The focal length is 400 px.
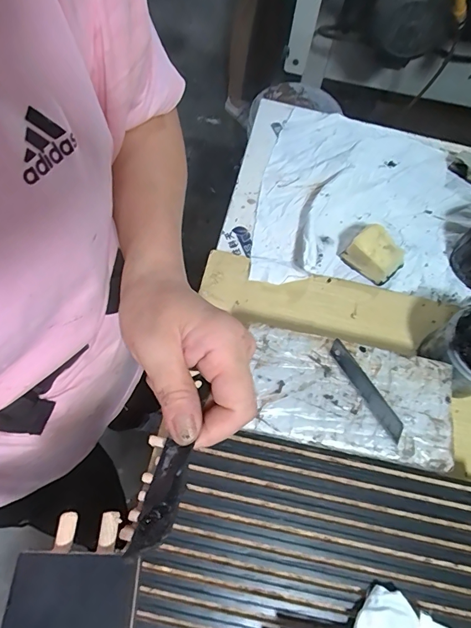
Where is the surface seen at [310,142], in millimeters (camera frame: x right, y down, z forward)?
(106, -242, 569)

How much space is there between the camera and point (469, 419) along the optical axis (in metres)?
0.430

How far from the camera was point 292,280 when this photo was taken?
476 mm

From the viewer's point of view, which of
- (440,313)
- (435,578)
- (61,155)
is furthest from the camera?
(440,313)

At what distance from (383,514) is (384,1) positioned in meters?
0.959

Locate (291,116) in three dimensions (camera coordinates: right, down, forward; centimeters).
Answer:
(8.2, -28.8, 58.8)

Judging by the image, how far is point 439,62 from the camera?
1107mm

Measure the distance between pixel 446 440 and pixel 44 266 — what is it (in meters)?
0.353

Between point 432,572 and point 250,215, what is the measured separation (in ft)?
1.373

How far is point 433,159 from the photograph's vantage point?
59.1cm

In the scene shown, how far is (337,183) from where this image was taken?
0.527 meters

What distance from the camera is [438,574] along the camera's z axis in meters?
0.329

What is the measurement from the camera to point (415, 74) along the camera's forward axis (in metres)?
1.232

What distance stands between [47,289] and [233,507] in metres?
0.227

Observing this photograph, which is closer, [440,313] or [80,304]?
[80,304]

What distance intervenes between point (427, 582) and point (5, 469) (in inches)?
14.57

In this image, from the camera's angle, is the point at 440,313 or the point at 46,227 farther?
the point at 440,313

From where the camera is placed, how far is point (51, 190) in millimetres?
223

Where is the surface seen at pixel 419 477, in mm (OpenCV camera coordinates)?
(162, 144, 356)

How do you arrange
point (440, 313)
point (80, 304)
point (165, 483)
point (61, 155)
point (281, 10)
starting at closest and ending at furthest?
1. point (165, 483)
2. point (61, 155)
3. point (80, 304)
4. point (440, 313)
5. point (281, 10)

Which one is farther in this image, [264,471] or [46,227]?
[264,471]

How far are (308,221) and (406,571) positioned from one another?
0.365 meters

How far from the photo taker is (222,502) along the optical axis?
0.338 metres
